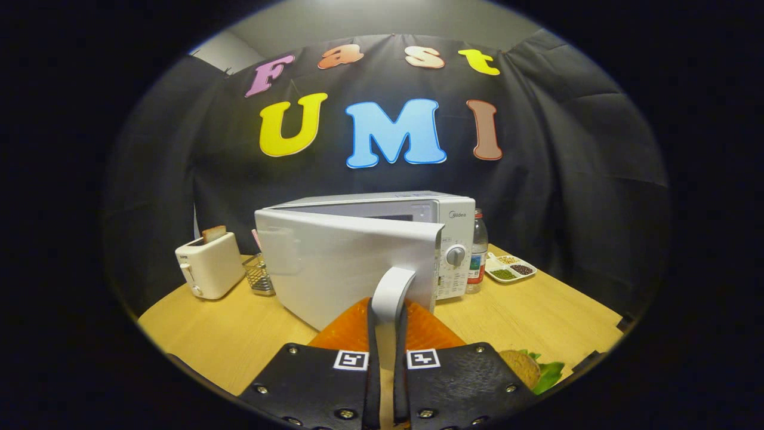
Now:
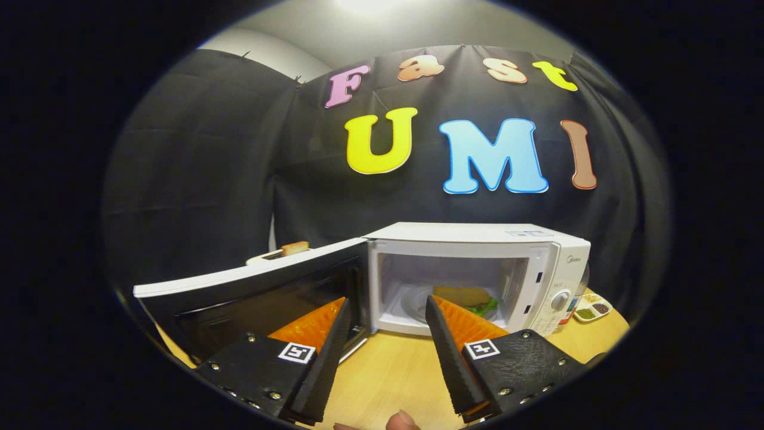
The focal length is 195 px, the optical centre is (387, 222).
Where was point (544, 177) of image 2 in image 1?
[442, 149]
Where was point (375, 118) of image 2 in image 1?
[287, 104]
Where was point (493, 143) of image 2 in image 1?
[394, 121]
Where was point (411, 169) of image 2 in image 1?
[318, 149]
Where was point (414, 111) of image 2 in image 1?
[324, 96]
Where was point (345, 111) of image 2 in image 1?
[262, 99]
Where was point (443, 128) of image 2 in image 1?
[349, 110]
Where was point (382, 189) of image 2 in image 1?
[292, 170]
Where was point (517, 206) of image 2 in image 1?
[418, 177]
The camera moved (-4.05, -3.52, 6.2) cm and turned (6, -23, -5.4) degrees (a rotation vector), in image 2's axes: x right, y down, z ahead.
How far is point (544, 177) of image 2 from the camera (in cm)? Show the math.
Match in image 1: (442, 149)
Lens distortion: too large to triangulate
Estimated depth ≈ 46.0 cm
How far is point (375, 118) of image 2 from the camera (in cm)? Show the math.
Match in image 1: (287, 104)
Lens distortion: too large to triangulate
Estimated depth ≈ 68.2 cm
